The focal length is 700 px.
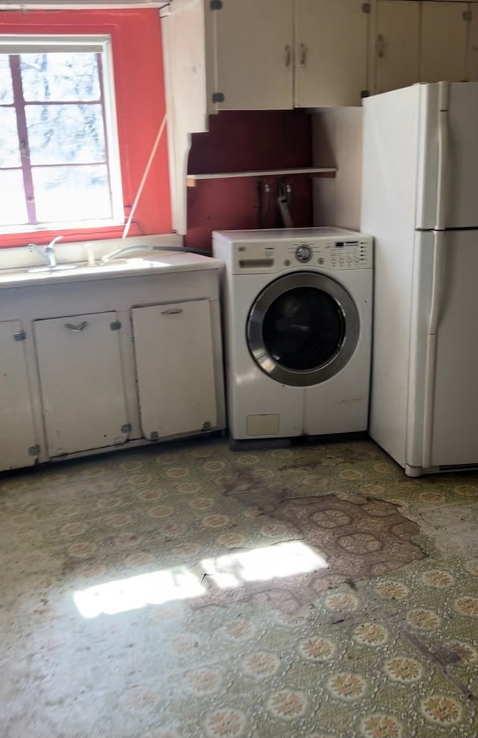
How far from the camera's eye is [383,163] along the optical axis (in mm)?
3037

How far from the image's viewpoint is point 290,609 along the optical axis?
219 cm

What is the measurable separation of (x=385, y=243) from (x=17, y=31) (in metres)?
1.97

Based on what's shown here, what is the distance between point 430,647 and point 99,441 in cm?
180

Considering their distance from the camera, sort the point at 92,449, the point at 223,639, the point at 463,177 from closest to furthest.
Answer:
the point at 223,639
the point at 463,177
the point at 92,449

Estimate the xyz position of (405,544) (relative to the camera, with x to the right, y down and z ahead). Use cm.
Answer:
(60, 63, 253)

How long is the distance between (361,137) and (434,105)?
68 cm

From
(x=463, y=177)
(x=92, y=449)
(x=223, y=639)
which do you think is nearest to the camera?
(x=223, y=639)

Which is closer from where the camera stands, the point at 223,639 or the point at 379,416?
the point at 223,639

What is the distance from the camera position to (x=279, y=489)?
2.98m

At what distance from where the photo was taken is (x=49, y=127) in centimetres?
352

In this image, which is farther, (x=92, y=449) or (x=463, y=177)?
(x=92, y=449)

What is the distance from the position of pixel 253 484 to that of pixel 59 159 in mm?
1918

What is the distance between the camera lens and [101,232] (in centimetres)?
363

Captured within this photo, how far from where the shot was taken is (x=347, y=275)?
10.6 feet

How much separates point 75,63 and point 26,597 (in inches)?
101

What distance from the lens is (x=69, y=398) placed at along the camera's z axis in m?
3.17

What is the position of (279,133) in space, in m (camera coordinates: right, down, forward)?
(0.22, -1.26, 3.78)

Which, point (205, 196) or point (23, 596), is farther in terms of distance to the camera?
point (205, 196)

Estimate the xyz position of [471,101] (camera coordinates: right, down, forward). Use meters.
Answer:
(0.88, -1.01, 2.65)

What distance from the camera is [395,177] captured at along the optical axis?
293 cm

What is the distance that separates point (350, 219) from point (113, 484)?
5.70ft

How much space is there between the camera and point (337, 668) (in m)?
1.94
